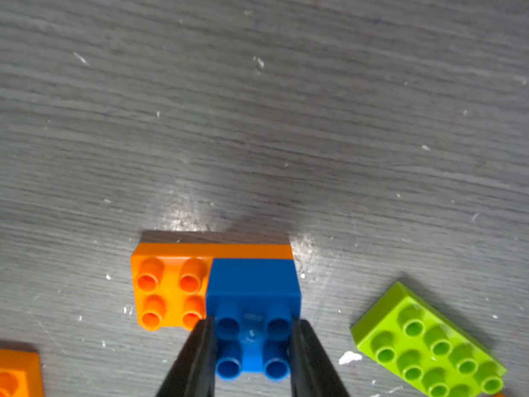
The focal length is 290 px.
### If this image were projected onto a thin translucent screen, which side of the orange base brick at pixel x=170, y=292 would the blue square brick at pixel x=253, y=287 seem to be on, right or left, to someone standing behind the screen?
left

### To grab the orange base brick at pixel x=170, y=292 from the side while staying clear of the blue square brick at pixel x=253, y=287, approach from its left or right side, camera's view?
left

